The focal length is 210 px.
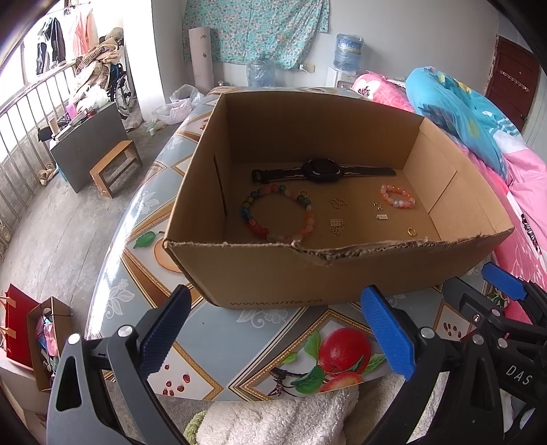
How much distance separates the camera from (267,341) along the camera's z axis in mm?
167

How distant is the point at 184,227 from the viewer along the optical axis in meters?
0.11

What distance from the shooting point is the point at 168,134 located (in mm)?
1318

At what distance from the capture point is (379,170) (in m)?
0.31

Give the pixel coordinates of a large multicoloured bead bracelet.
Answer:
(279, 214)

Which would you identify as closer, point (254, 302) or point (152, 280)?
point (254, 302)

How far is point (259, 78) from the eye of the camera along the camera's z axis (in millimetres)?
1591

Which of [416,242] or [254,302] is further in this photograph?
[254,302]

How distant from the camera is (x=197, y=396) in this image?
0.13 metres

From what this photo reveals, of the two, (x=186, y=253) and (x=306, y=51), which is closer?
(x=186, y=253)

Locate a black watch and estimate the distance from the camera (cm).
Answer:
[321,171], 27.6 cm

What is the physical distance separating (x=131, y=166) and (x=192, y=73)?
1173 millimetres

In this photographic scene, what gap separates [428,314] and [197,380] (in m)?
0.24

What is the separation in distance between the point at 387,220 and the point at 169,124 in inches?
67.96

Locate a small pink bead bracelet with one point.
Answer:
[398, 196]

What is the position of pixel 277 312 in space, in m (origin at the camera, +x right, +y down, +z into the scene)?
(0.003, 0.076, 0.184)

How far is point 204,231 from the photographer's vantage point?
151 mm

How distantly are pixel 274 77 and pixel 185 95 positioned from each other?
85.9 centimetres

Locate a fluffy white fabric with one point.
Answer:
(280, 418)

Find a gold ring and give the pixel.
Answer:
(411, 232)

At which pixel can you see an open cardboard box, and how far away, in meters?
[260, 274], 0.114 meters

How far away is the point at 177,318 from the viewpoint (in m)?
0.09

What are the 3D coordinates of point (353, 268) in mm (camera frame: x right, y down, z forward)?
(45, 21, 112)
